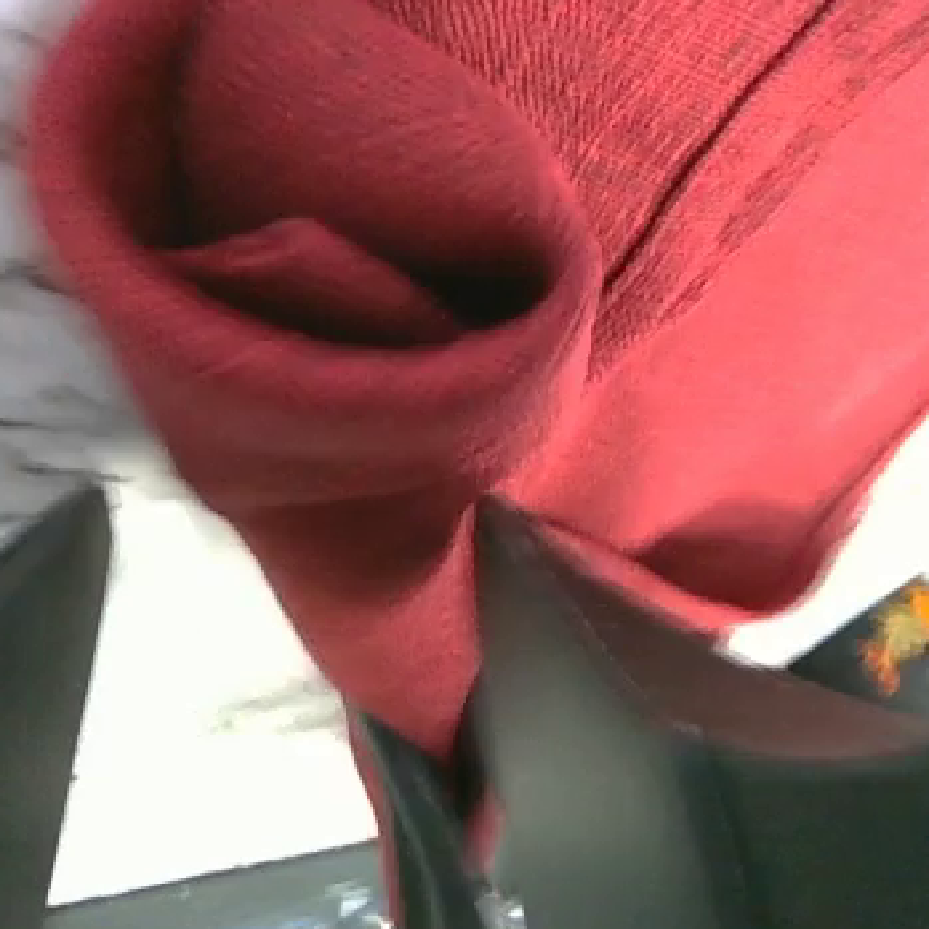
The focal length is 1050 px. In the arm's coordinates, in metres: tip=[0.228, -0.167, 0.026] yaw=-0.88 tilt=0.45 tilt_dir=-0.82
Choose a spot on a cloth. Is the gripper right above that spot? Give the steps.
Cloth: at (586, 145)
Where the gripper would land: (255, 458)
Error right in the image ≈ 0.046 m
Error up in the image ≈ 0.046 m
Image right, in the arm's axes = (cos(yaw), sin(yaw)) = (cos(-0.88), sin(-0.88)) = (0.637, -0.771)
Image up, in the arm's axes = (-sin(yaw), cos(yaw)) = (0.771, 0.637)
Move = error right · image right + error up · image up = 0.046 · (0.637, -0.771) + 0.046 · (0.771, 0.637) = (0.065, -0.006) m
Target = tip + move = (0.228, -0.167) + (0.065, -0.006) = (0.293, -0.173) m
Distance to move = √(0.065² + (-0.006)²) = 0.065 m
Lined up (within 0.02 m)? 0.065 ≥ 0.02, so no
